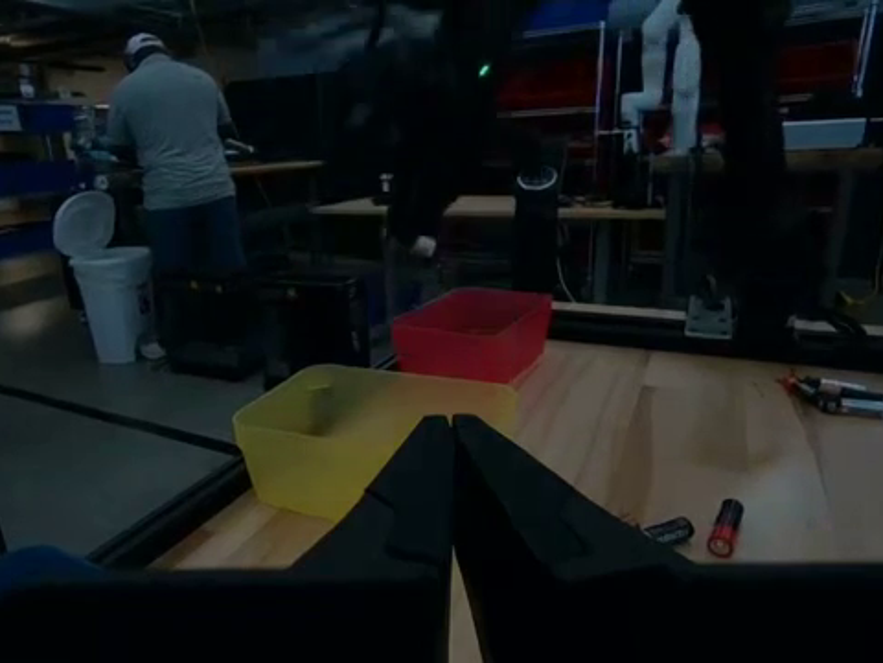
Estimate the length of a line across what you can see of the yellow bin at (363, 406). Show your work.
Physical size ≈ 16.7 cm
Edges: (252, 478), (454, 379)
Apparent size = √((454 − 252)² + (478 − 379)²) = 225 px
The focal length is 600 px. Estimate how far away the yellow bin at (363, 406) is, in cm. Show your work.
Depth = focal length × physical size / apparent size = 600 × 16.7 / 225 = 44.5 cm
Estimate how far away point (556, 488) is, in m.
0.075
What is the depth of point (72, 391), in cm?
283.0
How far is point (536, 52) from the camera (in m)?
3.599
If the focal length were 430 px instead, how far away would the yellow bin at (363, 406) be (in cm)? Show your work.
Depth = focal length × physical size / apparent size = 430 × 16.7 / 225 = 31.9 cm
